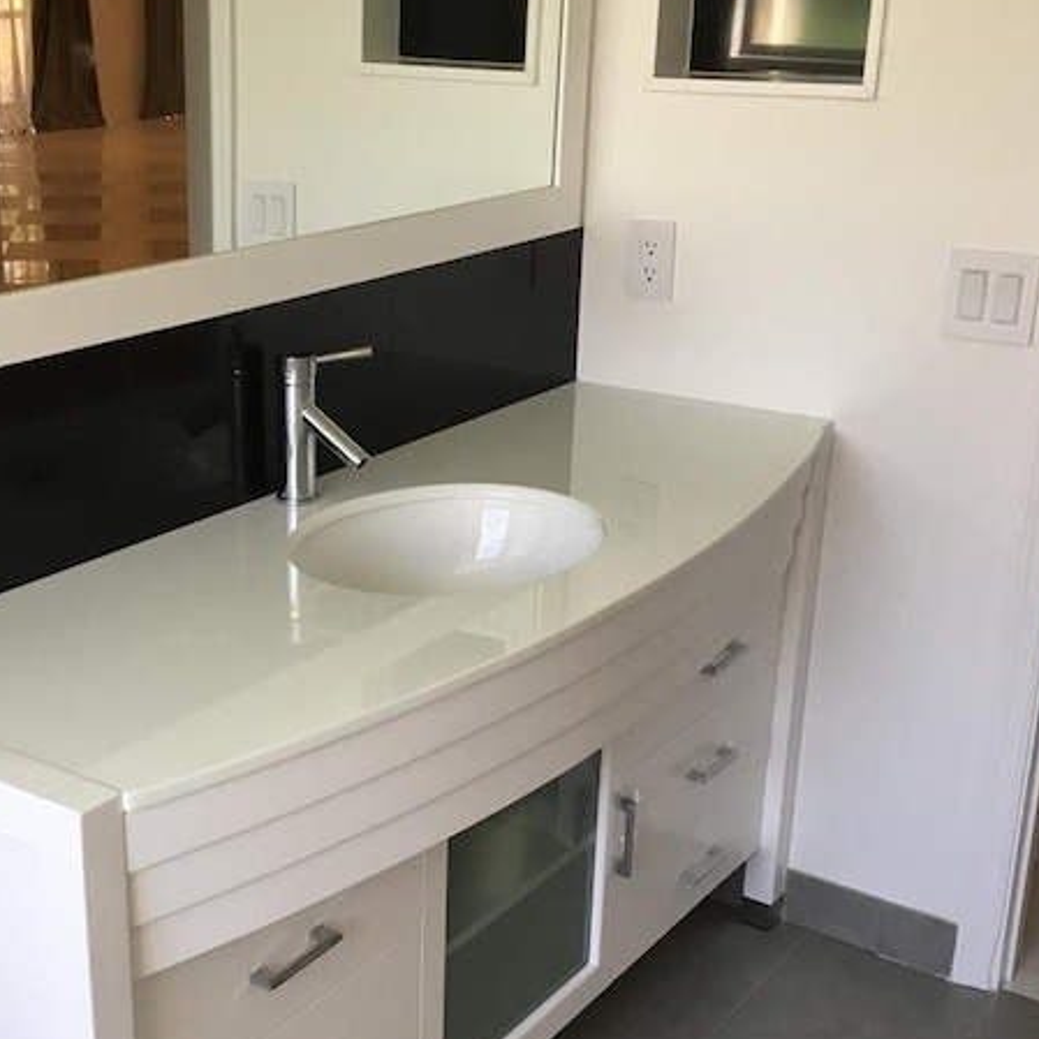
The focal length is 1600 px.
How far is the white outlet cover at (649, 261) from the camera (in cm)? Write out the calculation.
Edge pixels: (654, 221), (650, 301)
Physical size ≈ 12.2 cm
Size in pixels = √((654 − 650)² + (301 − 221)²) = 80 px
Depth = focal length × physical size / size in pixels = 1600 × 12.2 / 80 = 244.0 cm
